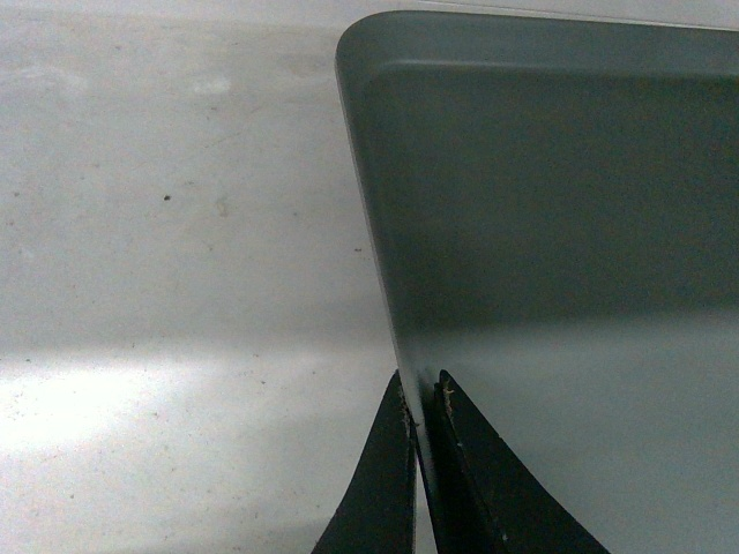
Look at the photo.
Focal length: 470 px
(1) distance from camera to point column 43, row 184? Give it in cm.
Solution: About 19.4 cm.
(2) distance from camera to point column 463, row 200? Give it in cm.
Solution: About 14.3 cm.
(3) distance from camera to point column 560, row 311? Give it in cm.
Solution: About 12.4 cm.
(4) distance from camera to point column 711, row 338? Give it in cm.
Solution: About 12.7 cm.
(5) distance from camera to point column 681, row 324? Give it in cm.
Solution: About 12.8 cm.
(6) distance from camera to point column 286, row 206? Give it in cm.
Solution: About 20.3 cm.
